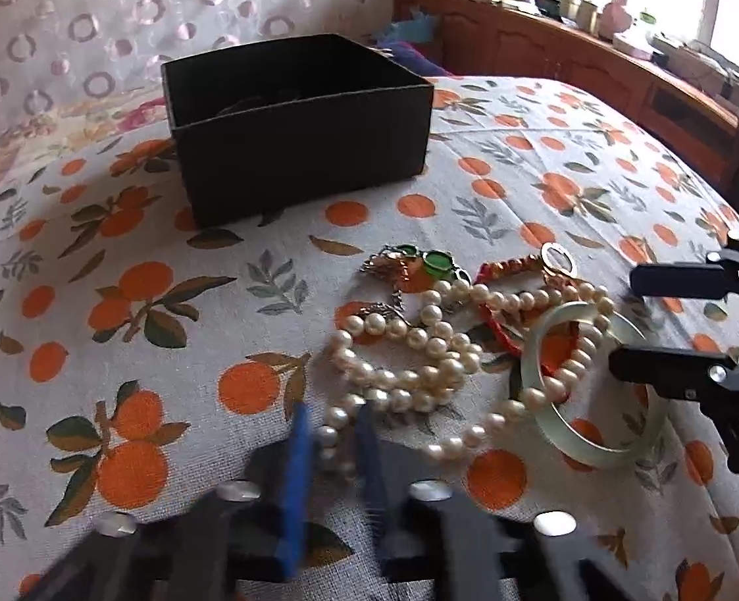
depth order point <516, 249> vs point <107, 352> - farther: point <516, 249>
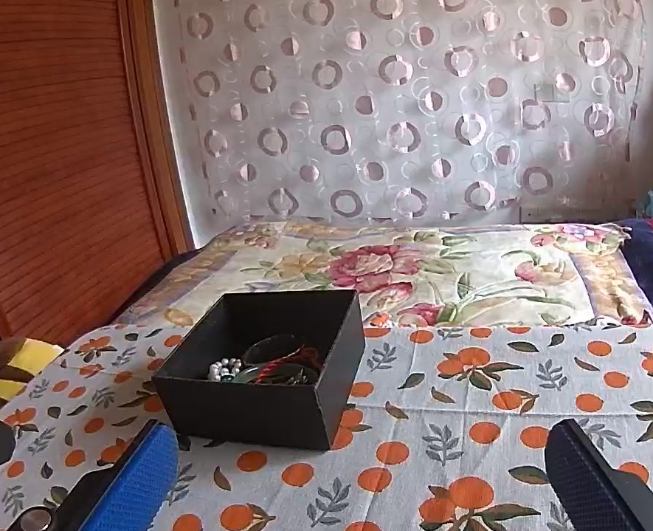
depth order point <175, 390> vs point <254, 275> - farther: point <254, 275>
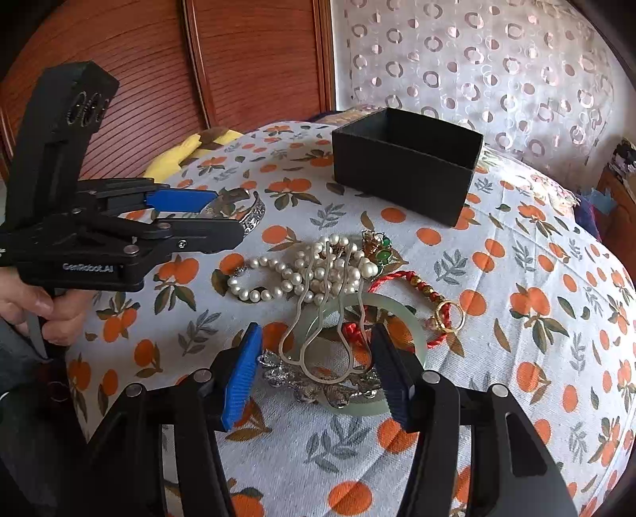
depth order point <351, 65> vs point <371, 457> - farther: point <351, 65>
